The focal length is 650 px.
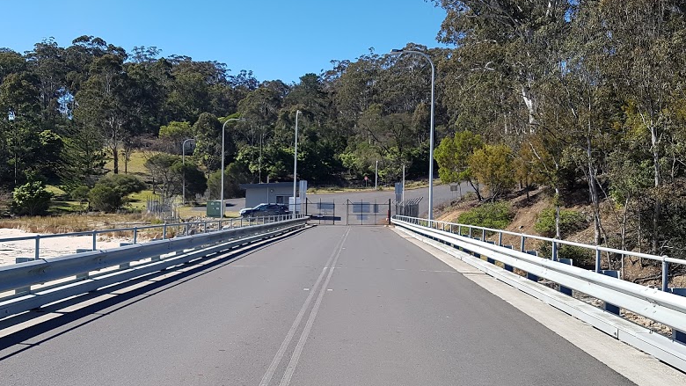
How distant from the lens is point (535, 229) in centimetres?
3689

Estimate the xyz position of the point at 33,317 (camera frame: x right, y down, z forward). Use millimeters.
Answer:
(-4440, 1795, 9157)

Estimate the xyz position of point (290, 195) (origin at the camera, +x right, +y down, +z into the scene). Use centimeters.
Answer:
(-602, 32, 7414)

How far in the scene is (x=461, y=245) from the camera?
843 inches

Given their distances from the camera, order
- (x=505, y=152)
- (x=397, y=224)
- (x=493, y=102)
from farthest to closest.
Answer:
(x=397, y=224) > (x=505, y=152) > (x=493, y=102)

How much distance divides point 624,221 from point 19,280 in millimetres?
21442

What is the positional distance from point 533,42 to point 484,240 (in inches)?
675

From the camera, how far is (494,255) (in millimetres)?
16858

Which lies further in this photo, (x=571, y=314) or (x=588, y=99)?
(x=588, y=99)

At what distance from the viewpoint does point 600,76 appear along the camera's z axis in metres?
24.2

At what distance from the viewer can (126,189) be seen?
72.9 meters

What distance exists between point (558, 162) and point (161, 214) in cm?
3484

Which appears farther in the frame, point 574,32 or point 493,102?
point 493,102

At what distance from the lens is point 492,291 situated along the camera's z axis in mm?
13739

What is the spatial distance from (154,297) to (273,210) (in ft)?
181

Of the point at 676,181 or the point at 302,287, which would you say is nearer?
the point at 302,287

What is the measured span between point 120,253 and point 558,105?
1911 cm

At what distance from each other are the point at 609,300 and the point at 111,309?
7.53 metres

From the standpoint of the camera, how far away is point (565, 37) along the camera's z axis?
29074 mm

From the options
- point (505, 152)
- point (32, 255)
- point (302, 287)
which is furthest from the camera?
point (505, 152)

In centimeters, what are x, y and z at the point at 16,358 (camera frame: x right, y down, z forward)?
(-356, 180, 693)

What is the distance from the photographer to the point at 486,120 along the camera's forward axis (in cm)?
3880

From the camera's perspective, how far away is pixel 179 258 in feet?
54.3
